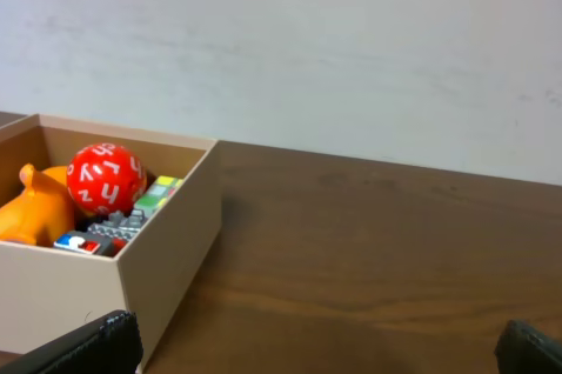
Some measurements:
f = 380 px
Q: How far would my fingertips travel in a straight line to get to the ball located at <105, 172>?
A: 28.6 cm
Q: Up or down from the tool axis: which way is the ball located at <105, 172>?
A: down
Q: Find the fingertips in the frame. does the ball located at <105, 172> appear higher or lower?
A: higher
